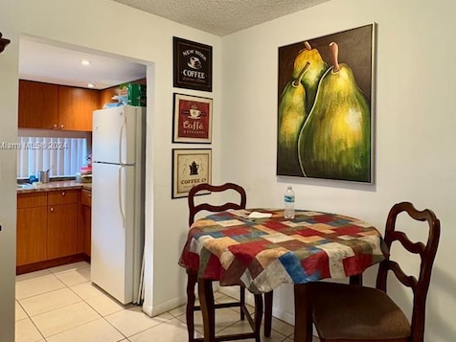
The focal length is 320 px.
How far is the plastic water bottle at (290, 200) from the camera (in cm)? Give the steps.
Endpoints: (289, 185), (289, 220)
Real size ≈ 24.1 cm
Size in pixels = 220 - 185 = 35 px
Depth = focal length × real size / size in pixels = 320 × 24.1 / 35 = 220.3 cm
